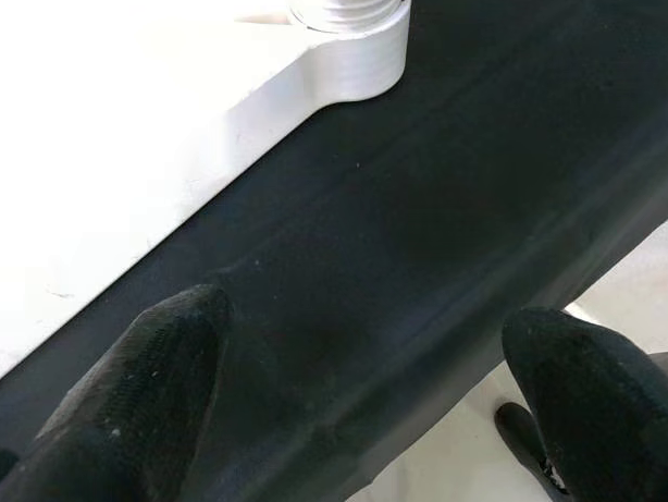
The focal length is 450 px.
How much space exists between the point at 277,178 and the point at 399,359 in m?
0.10

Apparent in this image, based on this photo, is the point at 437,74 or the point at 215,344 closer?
the point at 215,344

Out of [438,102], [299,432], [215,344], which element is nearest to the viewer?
[215,344]

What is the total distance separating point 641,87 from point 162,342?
24.0 centimetres

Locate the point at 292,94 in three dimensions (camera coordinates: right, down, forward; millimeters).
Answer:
(-19, -70, 197)

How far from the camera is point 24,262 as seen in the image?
15.8 centimetres

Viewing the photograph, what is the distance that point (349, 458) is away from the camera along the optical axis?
0.510 feet

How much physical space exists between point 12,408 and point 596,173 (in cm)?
24.5

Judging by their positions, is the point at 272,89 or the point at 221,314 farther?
the point at 272,89

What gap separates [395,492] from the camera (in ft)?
2.40

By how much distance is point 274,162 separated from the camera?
0.668 ft

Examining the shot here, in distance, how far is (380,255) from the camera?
178 mm

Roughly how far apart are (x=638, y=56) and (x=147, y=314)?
25.7 cm

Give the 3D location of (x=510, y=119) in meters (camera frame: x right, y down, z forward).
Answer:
(0.083, -0.062, 0.206)

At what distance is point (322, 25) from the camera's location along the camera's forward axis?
7.66 inches

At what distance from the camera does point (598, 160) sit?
0.628ft

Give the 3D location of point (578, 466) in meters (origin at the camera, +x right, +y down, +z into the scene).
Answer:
(0.041, 0.036, 0.074)

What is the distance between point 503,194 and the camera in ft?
0.61

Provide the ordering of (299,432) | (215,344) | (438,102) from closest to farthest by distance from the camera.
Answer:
(215,344) → (299,432) → (438,102)

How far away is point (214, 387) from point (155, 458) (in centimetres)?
2.2

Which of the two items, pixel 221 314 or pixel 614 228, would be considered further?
pixel 614 228

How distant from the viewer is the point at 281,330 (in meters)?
0.17
